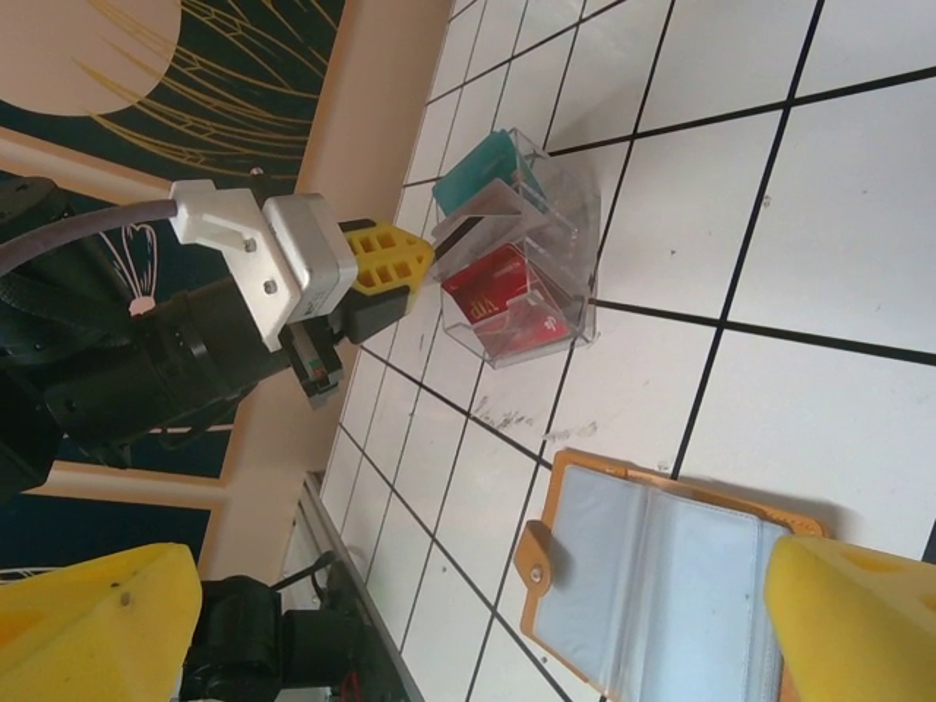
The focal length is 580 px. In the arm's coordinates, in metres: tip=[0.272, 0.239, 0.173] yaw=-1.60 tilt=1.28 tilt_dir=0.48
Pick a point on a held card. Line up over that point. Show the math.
Held card: pixel (476, 230)
Where the gripper would land: right of the picture
Error right in the picture ≈ -0.147 m
Error up in the picture ≈ 0.233 m
Picture right, in the arm's axes = (cos(yaw), sin(yaw)) = (cos(-1.60), sin(-1.60)) = (-0.029, -1.000)
Picture up, in the arm's axes = (-sin(yaw), cos(yaw)) = (1.000, -0.029)
Move = error right × picture right + error up × picture up = -0.147 × (-0.029, -1.000) + 0.233 × (1.000, -0.029) = (0.237, 0.140) m
Target = tip + move = (0.272, 0.239) + (0.237, 0.140) = (0.509, 0.379) m
Distance to move = √(0.237² + 0.140²) = 0.275 m
Lined up before moving (within 0.02 m)? 0.275 ≥ 0.02, so no
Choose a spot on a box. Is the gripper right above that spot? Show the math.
Box: pixel (563, 315)
Where the gripper would land: right of the picture
Error right in the picture ≈ -0.123 m
Error up in the picture ≈ 0.168 m
Picture right, in the arm's axes = (cos(yaw), sin(yaw)) = (cos(-1.60), sin(-1.60)) = (-0.029, -1.000)
Picture up, in the arm's axes = (-sin(yaw), cos(yaw)) = (1.000, -0.029)
Move = error right × picture right + error up × picture up = -0.123 × (-0.029, -1.000) + 0.168 × (1.000, -0.029) = (0.172, 0.118) m
Target = tip + move = (0.272, 0.239) + (0.172, 0.118) = (0.444, 0.357) m
Distance to move = √(0.172² + 0.118²) = 0.209 m
Lined up (within 0.02 m)? 0.209 ≥ 0.02, so no
